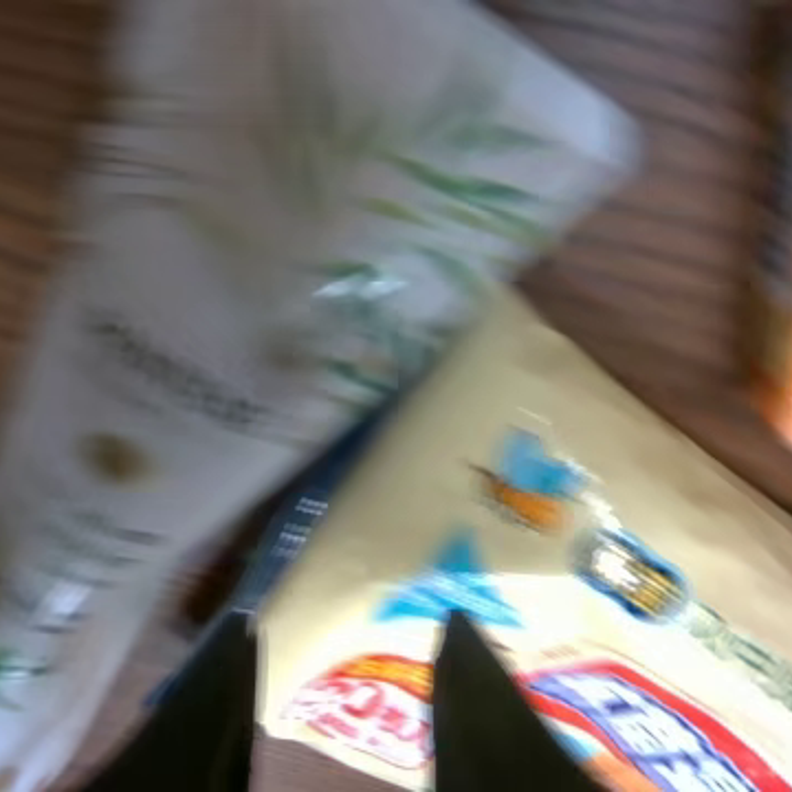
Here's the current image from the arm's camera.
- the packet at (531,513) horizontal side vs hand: Right
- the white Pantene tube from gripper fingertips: 3 inches
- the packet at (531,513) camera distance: 5 inches
